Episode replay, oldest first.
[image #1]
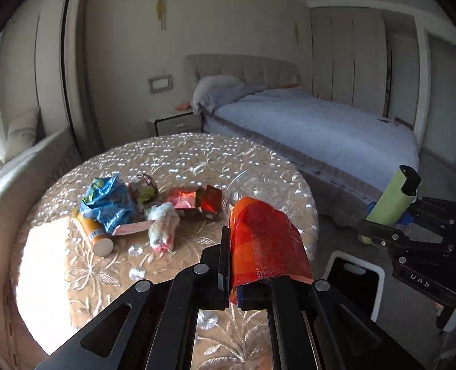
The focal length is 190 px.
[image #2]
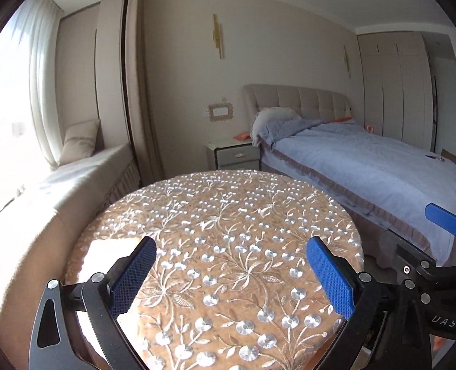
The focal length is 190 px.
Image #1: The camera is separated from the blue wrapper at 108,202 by 21.7 centimetres.
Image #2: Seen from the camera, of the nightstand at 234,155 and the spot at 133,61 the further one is the nightstand at 234,155.
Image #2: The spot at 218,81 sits 183.4 centimetres from the camera.
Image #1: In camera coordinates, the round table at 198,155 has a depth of 50.8 centimetres.
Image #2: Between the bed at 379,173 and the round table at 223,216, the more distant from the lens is the bed.
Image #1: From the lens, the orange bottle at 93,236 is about 21.0 centimetres away.
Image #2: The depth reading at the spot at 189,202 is 56.6 centimetres.
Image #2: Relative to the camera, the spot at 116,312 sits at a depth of 5.5 centimetres.
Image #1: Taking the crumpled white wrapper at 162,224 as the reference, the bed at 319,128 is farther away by 65.7 centimetres.
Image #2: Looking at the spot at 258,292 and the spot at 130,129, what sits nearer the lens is the spot at 258,292.
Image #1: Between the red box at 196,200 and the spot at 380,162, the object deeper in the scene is the spot at 380,162.
